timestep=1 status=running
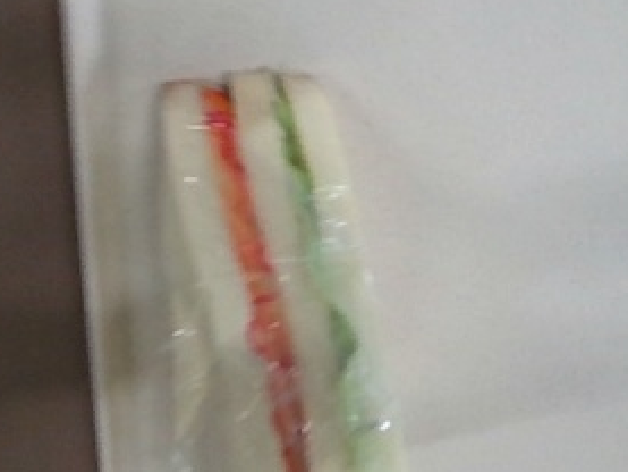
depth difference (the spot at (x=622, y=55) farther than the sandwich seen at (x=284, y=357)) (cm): 5.3
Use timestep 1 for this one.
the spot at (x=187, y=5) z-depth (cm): 25.7
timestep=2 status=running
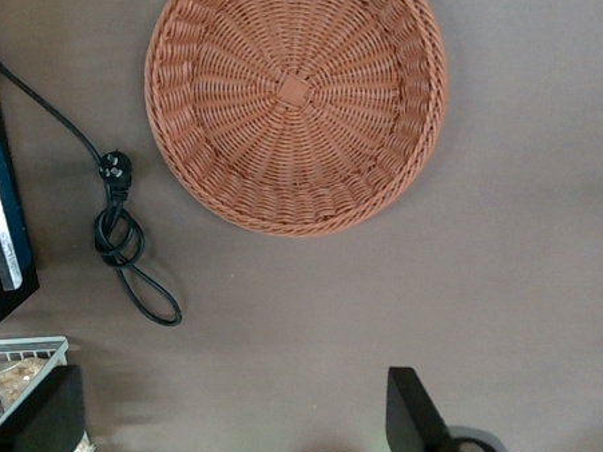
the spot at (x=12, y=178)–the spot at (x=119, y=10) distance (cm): 23.5
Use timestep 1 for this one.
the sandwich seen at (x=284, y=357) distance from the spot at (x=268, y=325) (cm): 0.9
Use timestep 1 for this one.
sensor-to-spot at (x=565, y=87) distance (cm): 28.2
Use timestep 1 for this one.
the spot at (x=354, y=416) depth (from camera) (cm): 22.5
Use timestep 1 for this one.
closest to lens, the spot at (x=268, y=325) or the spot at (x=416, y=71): spot at (x=268, y=325)
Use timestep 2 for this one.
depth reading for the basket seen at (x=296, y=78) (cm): 53.0
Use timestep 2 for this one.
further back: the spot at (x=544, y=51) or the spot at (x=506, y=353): spot at (x=506, y=353)
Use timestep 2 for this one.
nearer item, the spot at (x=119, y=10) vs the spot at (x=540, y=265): spot at (x=119, y=10)
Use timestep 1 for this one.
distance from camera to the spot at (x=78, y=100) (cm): 26.2
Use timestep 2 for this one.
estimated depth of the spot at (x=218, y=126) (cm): 55.4
